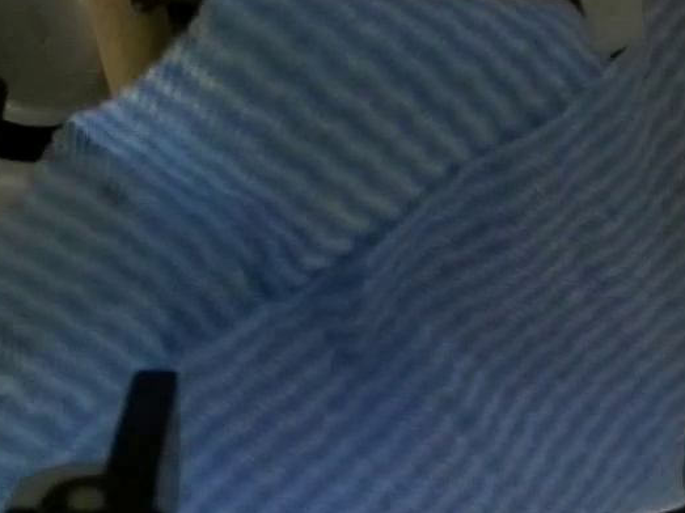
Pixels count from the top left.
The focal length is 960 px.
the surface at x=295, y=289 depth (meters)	0.170
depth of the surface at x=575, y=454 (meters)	0.185
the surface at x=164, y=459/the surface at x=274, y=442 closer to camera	surface at x=164, y=459
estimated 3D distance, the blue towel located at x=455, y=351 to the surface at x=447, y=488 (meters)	0.025
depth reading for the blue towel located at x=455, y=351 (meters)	0.178
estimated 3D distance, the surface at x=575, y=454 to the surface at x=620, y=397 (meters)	0.014
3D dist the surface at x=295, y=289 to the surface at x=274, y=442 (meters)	0.027
